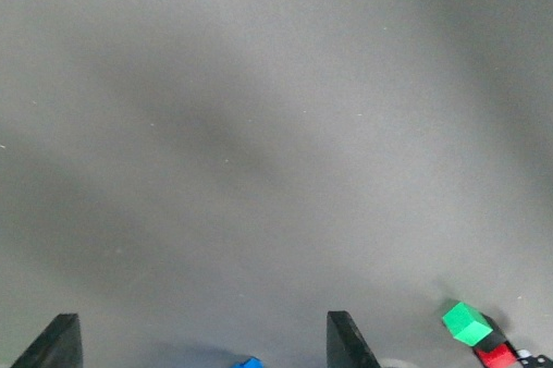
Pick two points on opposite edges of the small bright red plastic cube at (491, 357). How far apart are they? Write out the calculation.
Physical size ≈ 3.6 cm
Endpoints: (483, 362), (508, 348)
Size in the image = sqrt((508 - 483)^2 + (362 - 348)^2) = 29 px
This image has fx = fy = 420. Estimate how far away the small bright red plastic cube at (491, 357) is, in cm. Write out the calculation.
Depth = focal length * physical size / size in the image = 420 * 3.6 / 29 = 52.1 cm
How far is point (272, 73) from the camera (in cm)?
38.1
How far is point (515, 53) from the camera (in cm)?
39.0
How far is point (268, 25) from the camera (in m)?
0.360
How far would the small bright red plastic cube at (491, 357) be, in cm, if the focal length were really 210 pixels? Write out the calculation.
Depth = focal length * physical size / size in the image = 210 * 3.6 / 29 = 26.1 cm
